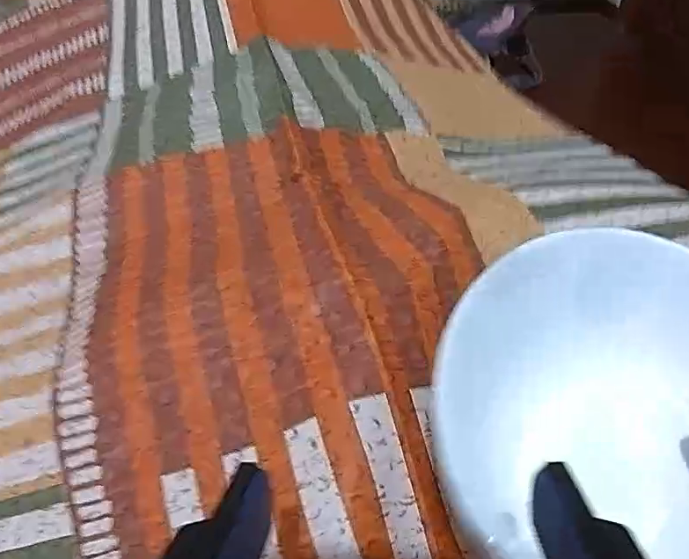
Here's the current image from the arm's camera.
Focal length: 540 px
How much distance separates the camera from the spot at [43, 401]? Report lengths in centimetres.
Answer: 19.5 centimetres.
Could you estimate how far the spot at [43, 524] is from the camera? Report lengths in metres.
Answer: 0.165 metres.
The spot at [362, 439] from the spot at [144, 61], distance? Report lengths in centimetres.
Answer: 35.7 centimetres.
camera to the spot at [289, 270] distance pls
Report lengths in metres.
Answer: 0.220 metres.
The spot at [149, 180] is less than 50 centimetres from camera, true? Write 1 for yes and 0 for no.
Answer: 1
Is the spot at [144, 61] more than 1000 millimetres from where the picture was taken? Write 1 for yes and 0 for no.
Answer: 0
